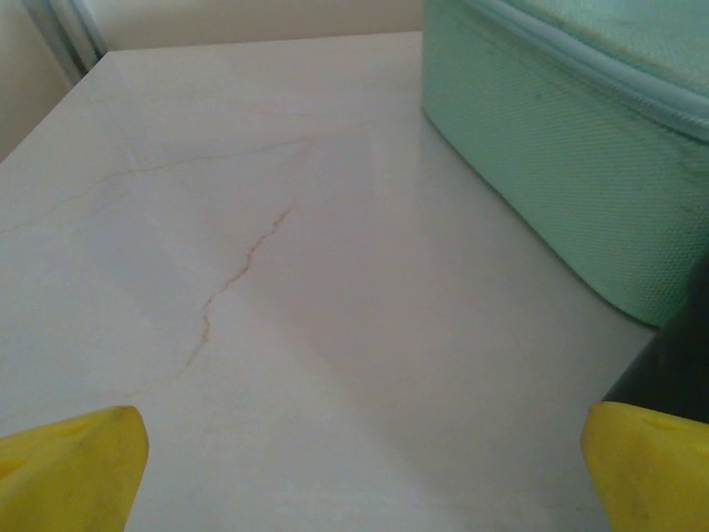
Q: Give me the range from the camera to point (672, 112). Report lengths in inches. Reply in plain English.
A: The distance between the lens and point (672, 112) is 4.6 inches.
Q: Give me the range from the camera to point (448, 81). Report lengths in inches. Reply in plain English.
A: The distance between the lens and point (448, 81) is 9.1 inches.
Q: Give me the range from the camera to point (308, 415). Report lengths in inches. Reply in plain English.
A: The distance between the lens and point (308, 415) is 6.3 inches.
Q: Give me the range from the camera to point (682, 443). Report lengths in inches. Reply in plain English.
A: The distance between the lens and point (682, 443) is 2.8 inches.
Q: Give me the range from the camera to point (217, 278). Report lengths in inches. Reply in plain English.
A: The distance between the lens and point (217, 278) is 8.2 inches.
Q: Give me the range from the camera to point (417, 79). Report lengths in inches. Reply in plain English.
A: The distance between the lens and point (417, 79) is 12.4 inches.
